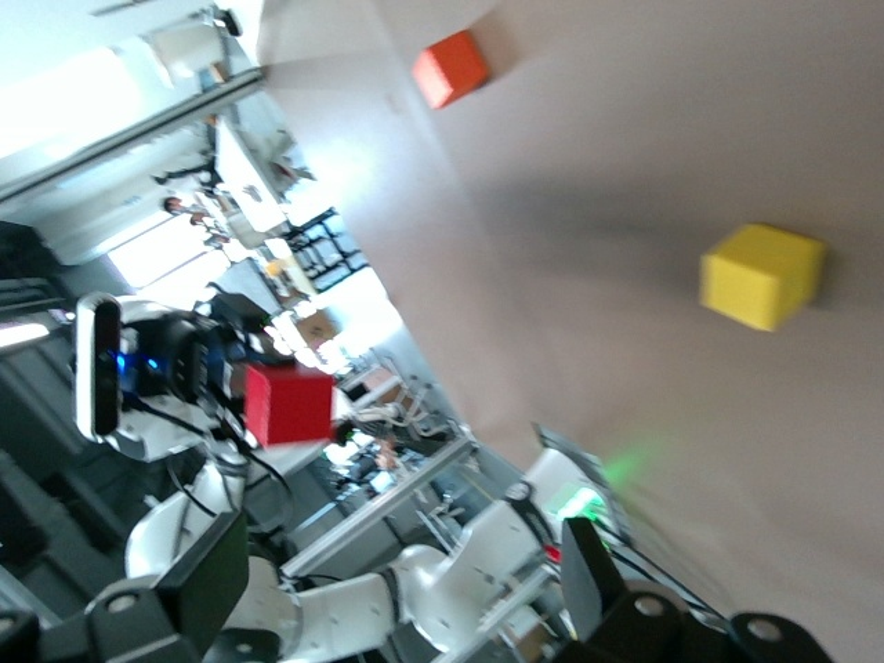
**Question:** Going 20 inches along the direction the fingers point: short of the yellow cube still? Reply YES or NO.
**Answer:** NO

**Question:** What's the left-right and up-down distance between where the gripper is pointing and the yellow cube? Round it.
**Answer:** 9 inches to the right / 3 inches up

